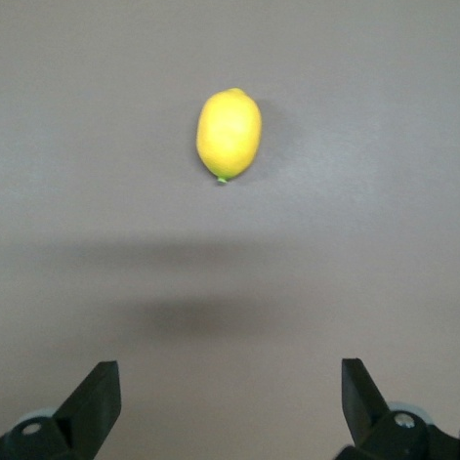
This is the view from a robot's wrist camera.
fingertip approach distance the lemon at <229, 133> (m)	0.201
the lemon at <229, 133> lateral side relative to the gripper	left
